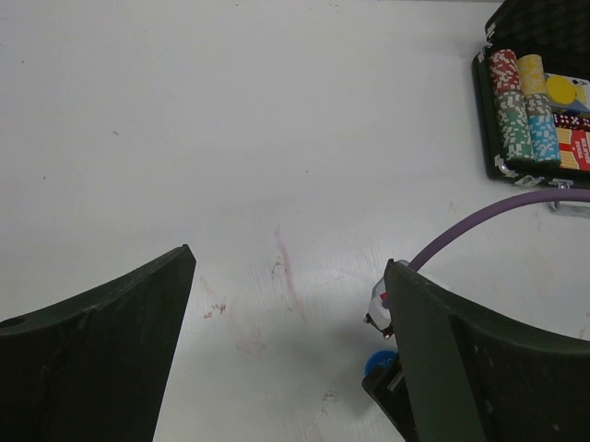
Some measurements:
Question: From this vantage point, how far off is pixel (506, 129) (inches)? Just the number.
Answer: 19.2

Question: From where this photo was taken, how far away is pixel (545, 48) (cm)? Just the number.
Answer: 54.2

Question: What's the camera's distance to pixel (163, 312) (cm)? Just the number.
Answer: 12.1

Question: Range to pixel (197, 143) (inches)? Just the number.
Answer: 17.0

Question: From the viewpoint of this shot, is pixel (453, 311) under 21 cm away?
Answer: yes

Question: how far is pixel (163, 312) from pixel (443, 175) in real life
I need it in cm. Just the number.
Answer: 45.3

